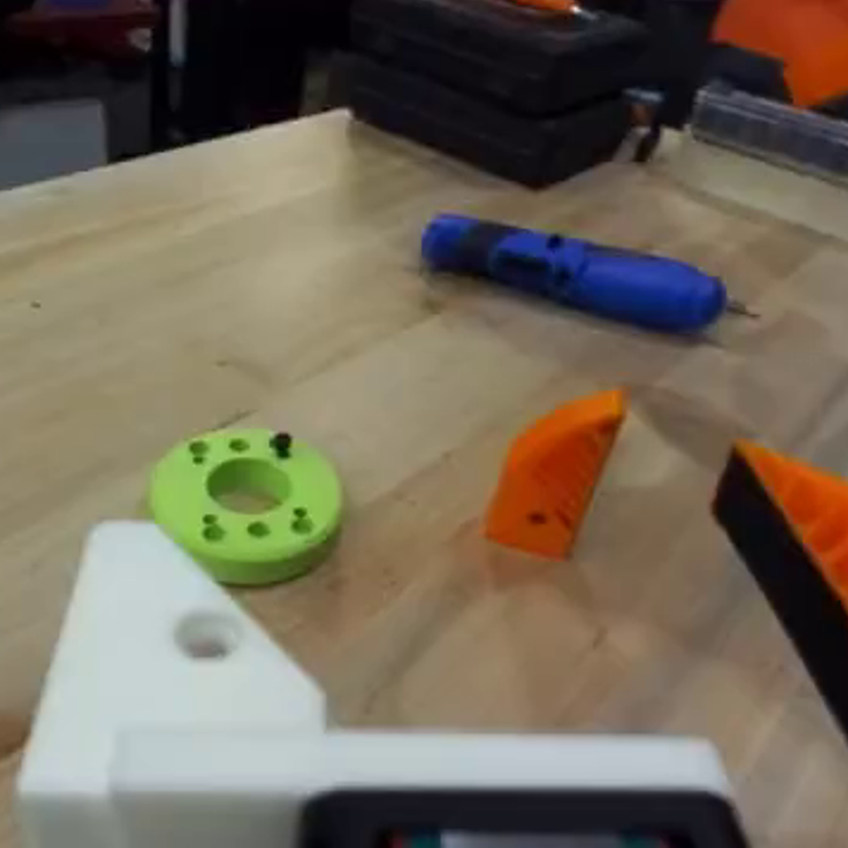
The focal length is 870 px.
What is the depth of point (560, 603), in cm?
38.7
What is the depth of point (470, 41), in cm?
74.8
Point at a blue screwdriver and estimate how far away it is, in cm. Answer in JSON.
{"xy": [641, 289], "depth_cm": 57.3}
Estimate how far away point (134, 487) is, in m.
0.42
